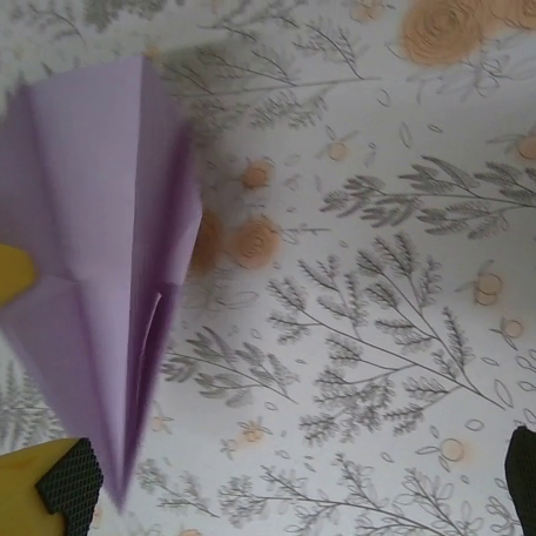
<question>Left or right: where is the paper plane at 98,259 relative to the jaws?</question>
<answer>Left.</answer>
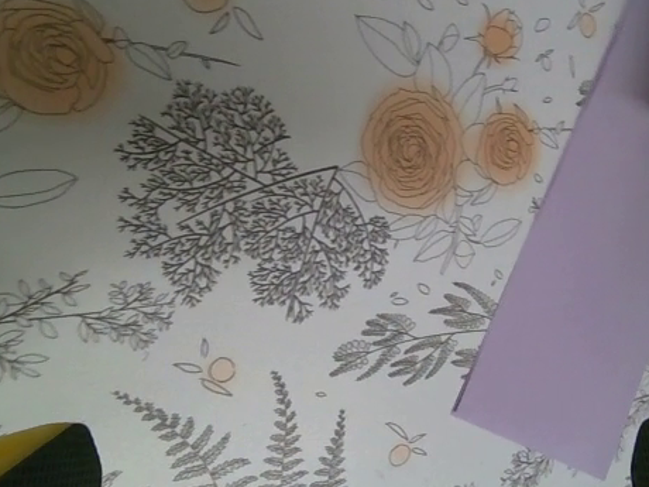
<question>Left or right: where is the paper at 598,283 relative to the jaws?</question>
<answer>Right.</answer>
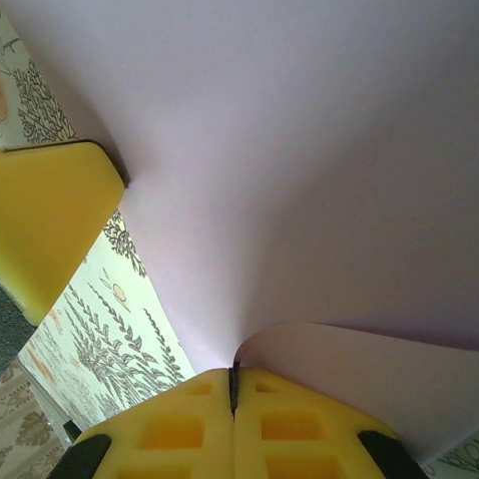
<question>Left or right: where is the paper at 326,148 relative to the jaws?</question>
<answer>Right.</answer>
